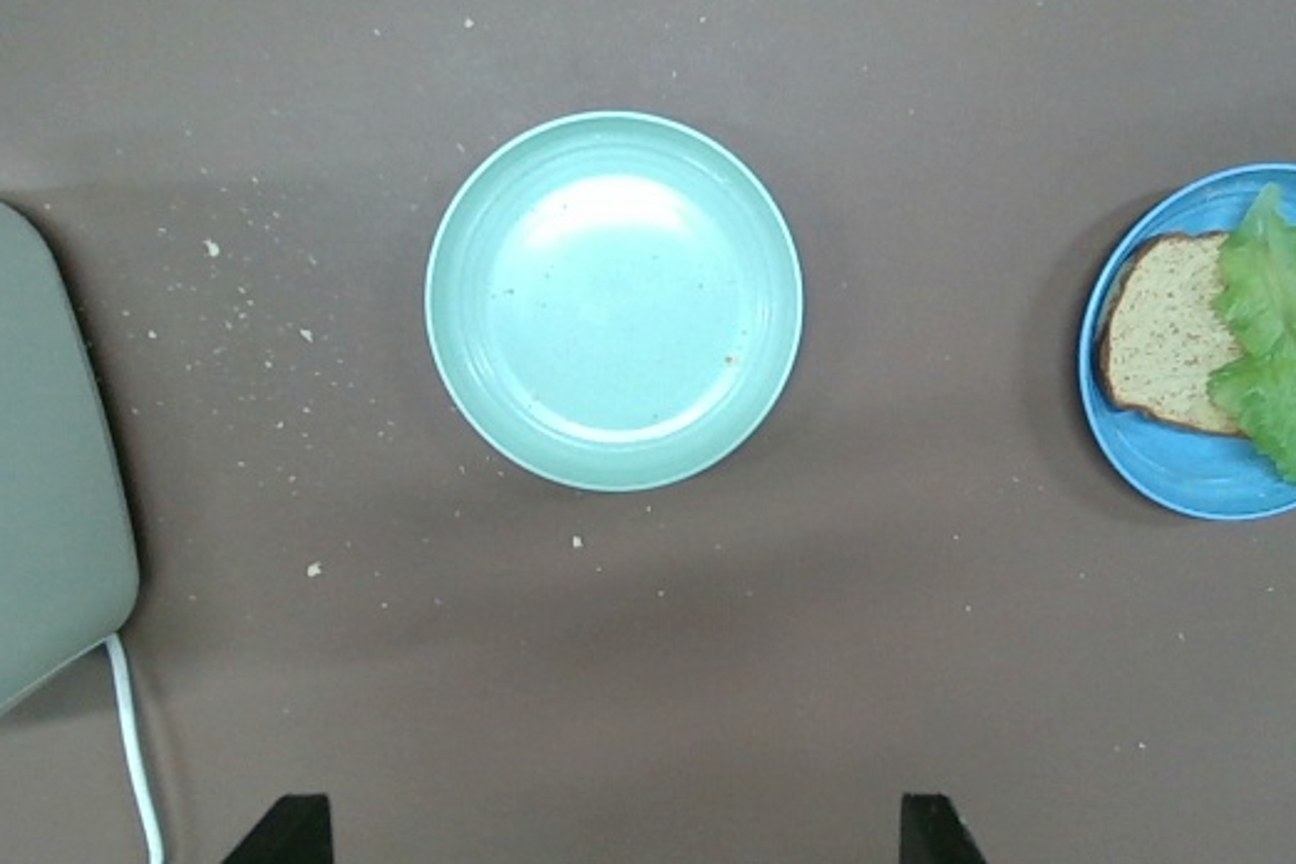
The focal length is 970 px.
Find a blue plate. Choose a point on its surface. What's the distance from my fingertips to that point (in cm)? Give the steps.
Where the fingertips would meet: pixel (620, 813), depth ≈ 16.4 cm
Blue plate: pixel (614, 301), depth ≈ 52.4 cm
Forward = object depth - fingertip depth = 52.4 - 16.4 = 36.0 cm
Right of the fingertips ≈ -2.6 cm
Down from the fingertips ≈ -14.3 cm
Total distance = √(forward² + right² + down²) = √(36.0² + (-2.6)² + (-14.3)²) = 38.8 cm
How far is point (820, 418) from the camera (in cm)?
54.8
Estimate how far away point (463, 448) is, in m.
0.540
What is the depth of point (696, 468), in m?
0.529
